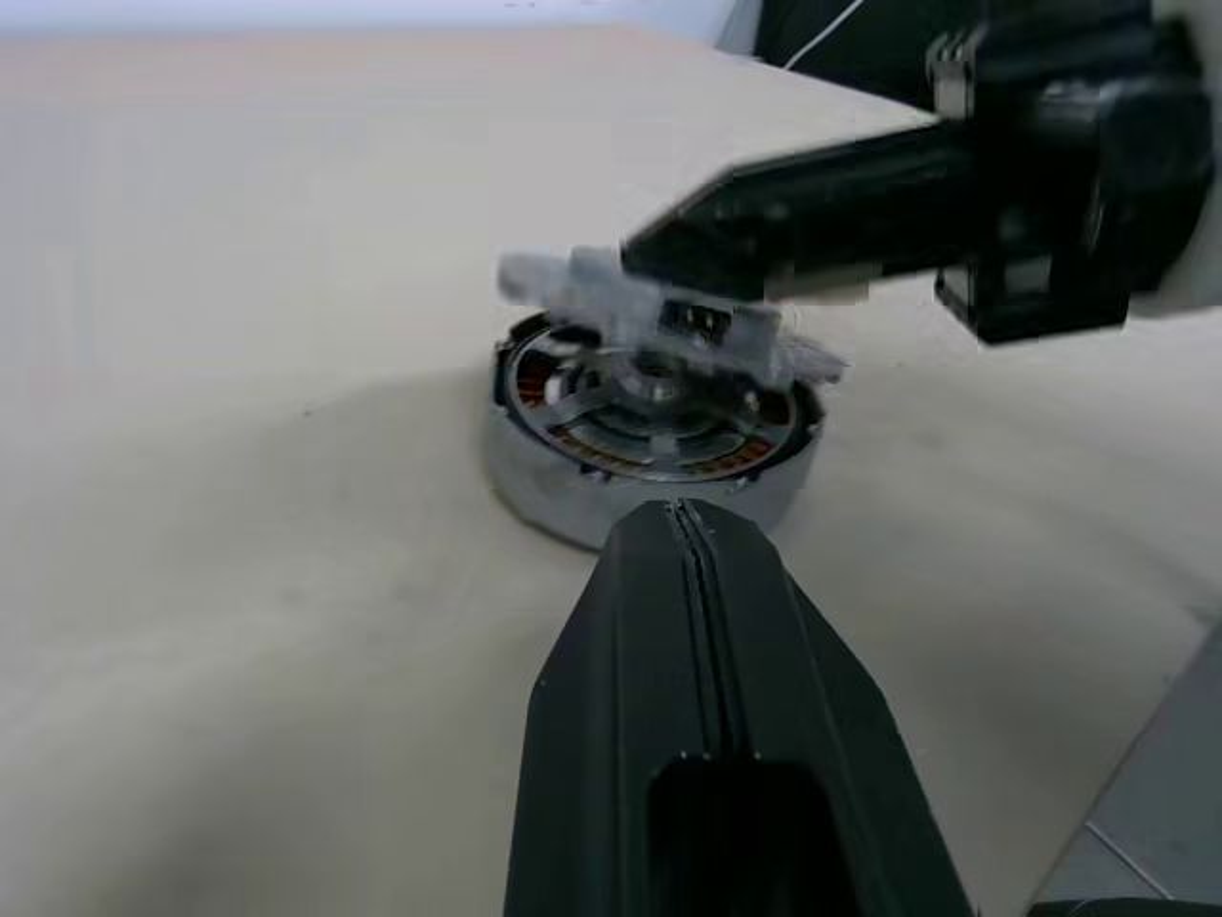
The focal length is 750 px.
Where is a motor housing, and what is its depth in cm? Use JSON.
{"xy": [573, 488], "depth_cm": 17.4}
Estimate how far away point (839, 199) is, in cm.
14.9
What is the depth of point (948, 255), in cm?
15.1
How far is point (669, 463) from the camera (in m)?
0.177
